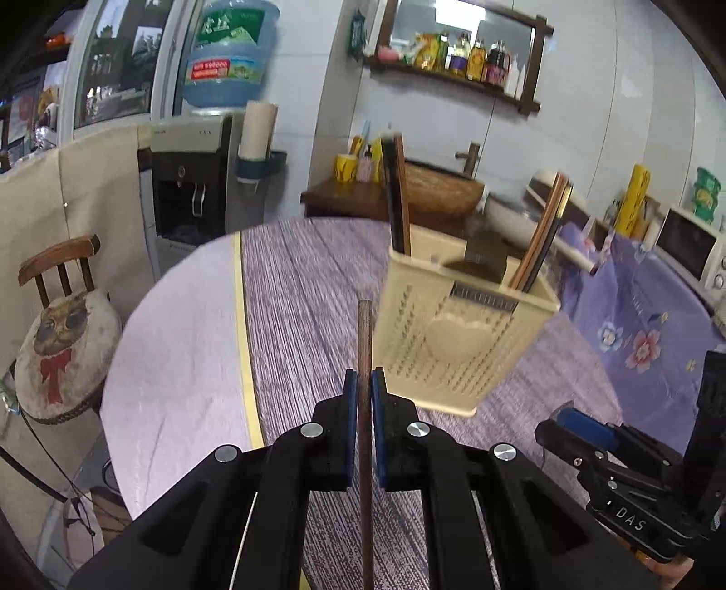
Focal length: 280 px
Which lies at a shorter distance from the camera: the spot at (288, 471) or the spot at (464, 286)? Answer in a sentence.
Of the spot at (288, 471) and the spot at (464, 286), the one in front from the camera's view is the spot at (288, 471).
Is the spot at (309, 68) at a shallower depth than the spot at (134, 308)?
Yes.
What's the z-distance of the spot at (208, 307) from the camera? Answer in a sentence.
The image puts the spot at (208, 307) at a depth of 320 mm.
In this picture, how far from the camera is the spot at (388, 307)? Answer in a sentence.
The spot at (388, 307) appears at a camera distance of 207 mm.
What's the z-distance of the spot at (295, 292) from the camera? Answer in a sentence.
The camera is separated from the spot at (295, 292) by 388 mm.
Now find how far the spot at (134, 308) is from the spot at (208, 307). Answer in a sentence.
distance from the spot at (208, 307) to the spot at (134, 308) is roughly 752 mm
